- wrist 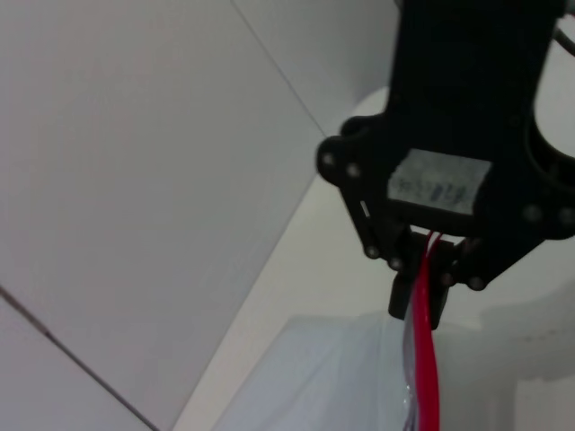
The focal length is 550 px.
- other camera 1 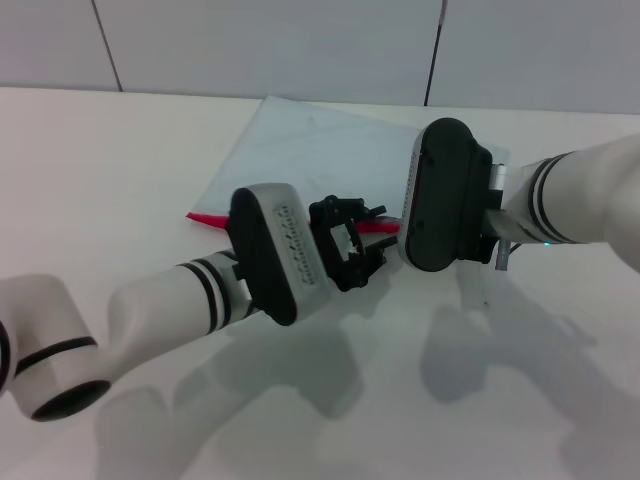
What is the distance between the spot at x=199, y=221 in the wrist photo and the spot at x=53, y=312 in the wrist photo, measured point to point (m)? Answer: Estimated: 0.182 m.
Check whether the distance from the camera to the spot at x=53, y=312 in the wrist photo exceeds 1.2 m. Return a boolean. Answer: false
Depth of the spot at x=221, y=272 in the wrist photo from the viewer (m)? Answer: The camera is 0.611 m from the spot at x=221, y=272 in the wrist photo.
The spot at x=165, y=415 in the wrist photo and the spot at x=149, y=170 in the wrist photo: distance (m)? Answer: approx 0.240 m
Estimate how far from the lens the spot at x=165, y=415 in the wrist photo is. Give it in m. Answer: Looks like 0.523 m.
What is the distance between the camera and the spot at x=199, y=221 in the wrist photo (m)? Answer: 0.597 m.
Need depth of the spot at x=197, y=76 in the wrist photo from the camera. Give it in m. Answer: Estimated at 0.617 m.
